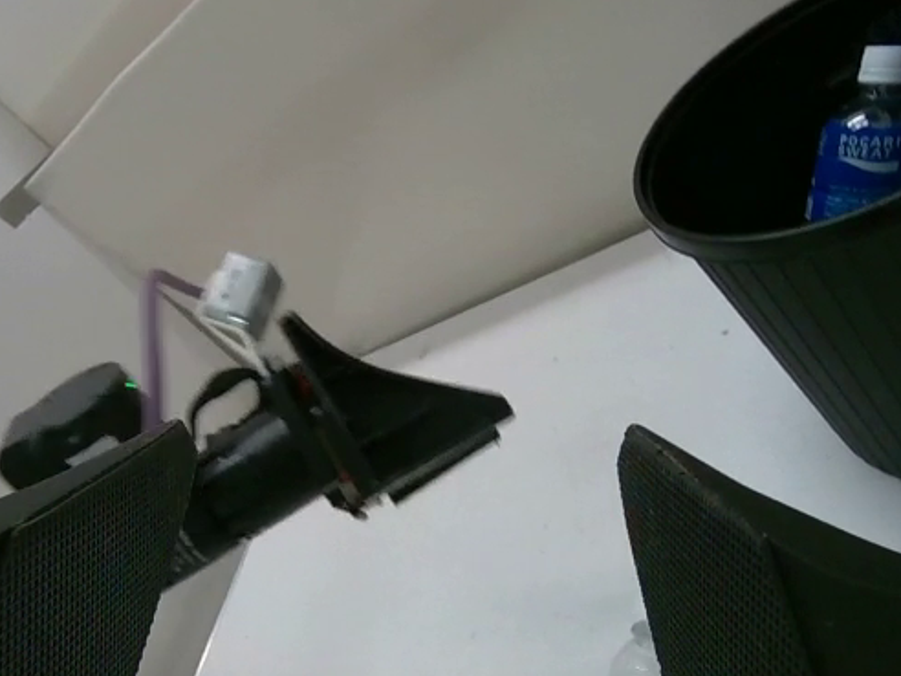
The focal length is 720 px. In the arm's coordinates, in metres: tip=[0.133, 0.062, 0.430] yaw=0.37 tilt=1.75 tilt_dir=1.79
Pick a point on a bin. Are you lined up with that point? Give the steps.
Bin: at (887, 305)
Where the gripper would land if lowered vertically: below the picture
Gap right in the picture ≈ 0.120 m
Gap up in the picture ≈ 0.194 m
Picture right, in the arm's axes = (cos(yaw), sin(yaw)) = (cos(0.37), sin(0.37)) = (0.932, 0.362)
Picture up, in the arm's axes = (-sin(yaw), cos(yaw)) = (-0.362, 0.932)
Move = gap right × picture right + gap up × picture up = 0.120 × (0.932, 0.362) + 0.194 × (-0.362, 0.932) = (0.042, 0.224) m
New position = tip + move = (0.133, 0.062) + (0.042, 0.224) = (0.175, 0.286) m
Distance to move = √(0.042² + 0.224²) = 0.228 m
Lined up (within 0.02 m)? 0.228 ≥ 0.02, so no
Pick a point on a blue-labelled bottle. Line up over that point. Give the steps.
Blue-labelled bottle: at (870, 154)
Where the gripper would land if lowered vertically: below the picture
Gap right in the picture ≈ 0.172 m
Gap up in the picture ≈ 0.326 m
Picture right, in the arm's axes = (cos(yaw), sin(yaw)) = (cos(0.37), sin(0.37)) = (0.932, 0.362)
Picture up, in the arm's axes = (-sin(yaw), cos(yaw)) = (-0.362, 0.932)
Move = gap right × picture right + gap up × picture up = 0.172 × (0.932, 0.362) + 0.326 × (-0.362, 0.932) = (0.042, 0.366) m
New position = tip + move = (0.133, 0.062) + (0.042, 0.366) = (0.175, 0.428) m
Distance to move = √(0.042² + 0.366²) = 0.368 m
Lined up before the move (within 0.02 m)? 0.368 ≥ 0.02, so no
